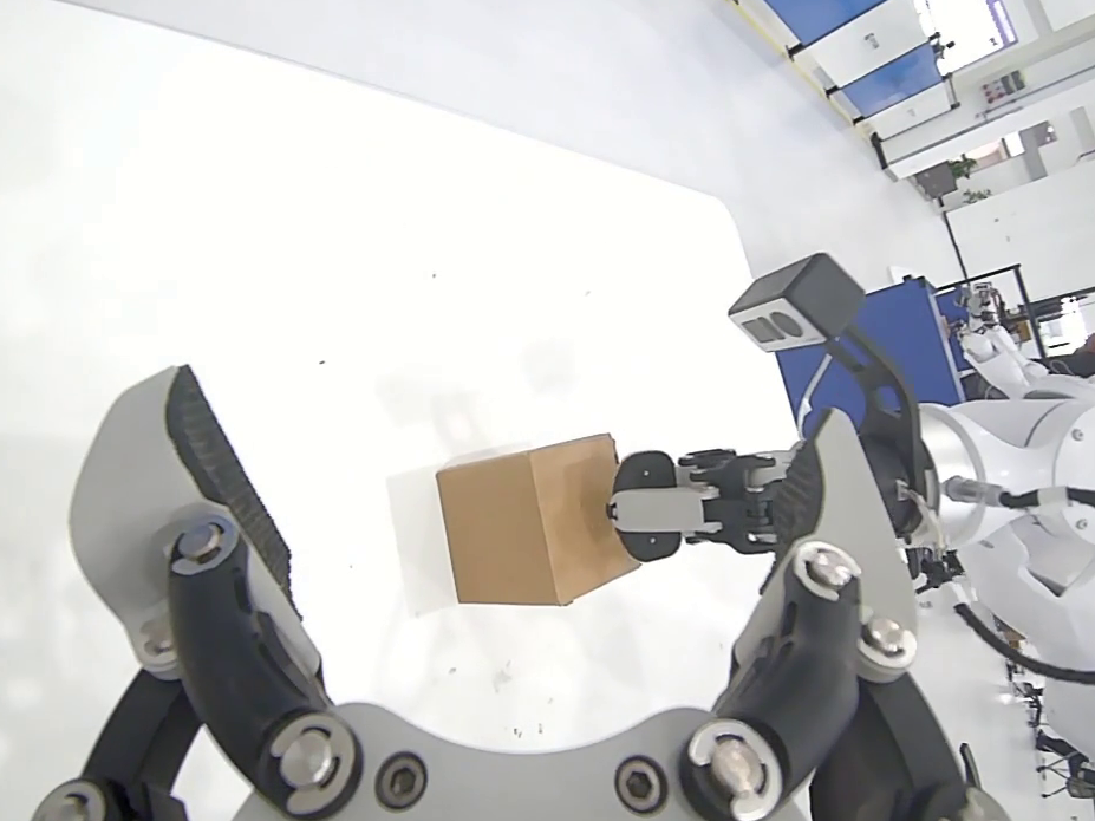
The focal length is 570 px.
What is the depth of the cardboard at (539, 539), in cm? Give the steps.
True size ~ 8.0 cm
Edges: (523, 453), (551, 604)
Size in pixels = sqrt((551 - 523)**2 + (604 - 453)**2) = 154 px
Distance from the camera = focal length * true size / size in pixels = 570 * 8.0 / 154 = 29.6 cm
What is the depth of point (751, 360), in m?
0.758
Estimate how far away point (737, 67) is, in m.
3.542
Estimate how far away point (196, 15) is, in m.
1.101
